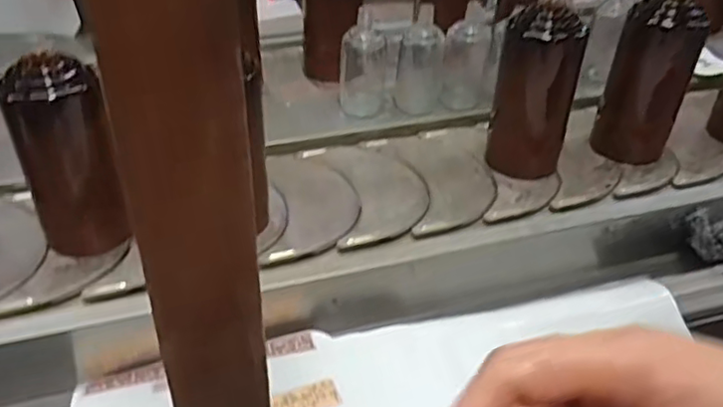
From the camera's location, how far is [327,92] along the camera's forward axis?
2.729 feet

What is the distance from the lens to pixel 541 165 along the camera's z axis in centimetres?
69.9

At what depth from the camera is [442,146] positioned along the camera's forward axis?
0.75m

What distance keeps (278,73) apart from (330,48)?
0.09 metres

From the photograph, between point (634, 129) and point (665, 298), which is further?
point (634, 129)

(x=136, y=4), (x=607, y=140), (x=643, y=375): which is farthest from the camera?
(x=607, y=140)

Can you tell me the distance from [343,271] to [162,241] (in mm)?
355

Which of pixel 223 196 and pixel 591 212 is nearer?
pixel 223 196

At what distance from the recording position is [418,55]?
74.9 cm

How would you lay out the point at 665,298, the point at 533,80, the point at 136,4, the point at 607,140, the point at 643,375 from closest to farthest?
the point at 136,4 → the point at 643,375 → the point at 665,298 → the point at 533,80 → the point at 607,140

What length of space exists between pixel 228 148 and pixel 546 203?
0.52m

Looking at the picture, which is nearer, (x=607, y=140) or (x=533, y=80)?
(x=533, y=80)

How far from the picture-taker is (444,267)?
1.940ft

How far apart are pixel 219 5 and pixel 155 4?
0.02m

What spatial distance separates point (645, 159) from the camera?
0.73 m

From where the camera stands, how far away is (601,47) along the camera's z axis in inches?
33.14

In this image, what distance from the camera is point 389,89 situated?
0.78 m

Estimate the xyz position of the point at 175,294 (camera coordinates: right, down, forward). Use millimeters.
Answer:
(-66, 32, 223)

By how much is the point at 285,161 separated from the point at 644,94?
394 mm

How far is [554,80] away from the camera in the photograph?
0.65 meters

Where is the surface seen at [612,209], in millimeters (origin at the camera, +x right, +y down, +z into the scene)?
(262, 7, 677)

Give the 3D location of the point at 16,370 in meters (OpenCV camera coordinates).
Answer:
(-0.282, 0.137, 0.507)

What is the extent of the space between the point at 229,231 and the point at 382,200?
17.54 inches
